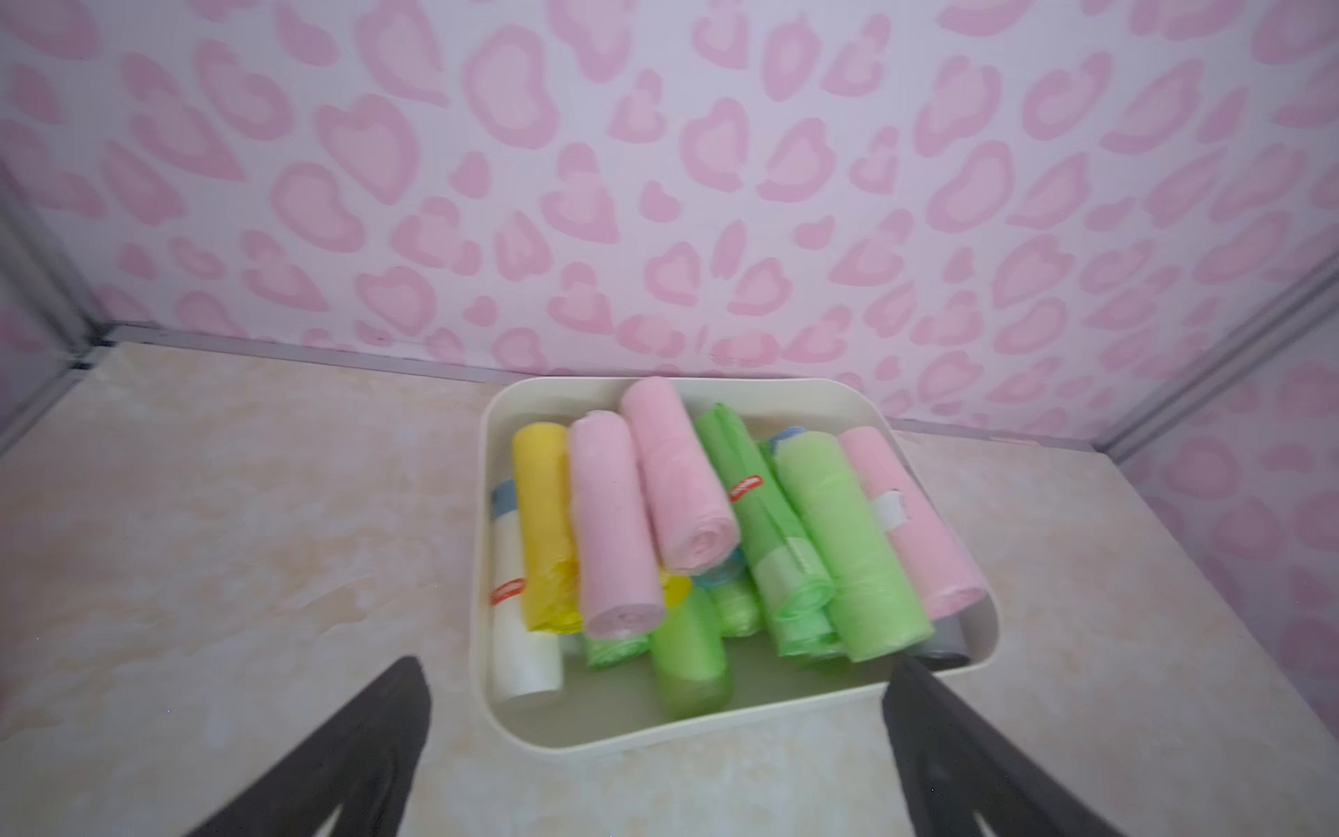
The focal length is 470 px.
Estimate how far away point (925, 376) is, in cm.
55.2
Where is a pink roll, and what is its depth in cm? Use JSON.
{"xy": [936, 562], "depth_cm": 30.3}
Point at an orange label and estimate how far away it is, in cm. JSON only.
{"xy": [513, 588], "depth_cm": 31.2}
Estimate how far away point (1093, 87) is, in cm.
35.5
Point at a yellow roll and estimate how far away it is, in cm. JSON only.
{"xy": [541, 440], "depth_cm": 34.4}
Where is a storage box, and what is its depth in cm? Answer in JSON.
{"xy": [607, 716], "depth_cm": 31.0}
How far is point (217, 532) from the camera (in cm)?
33.9
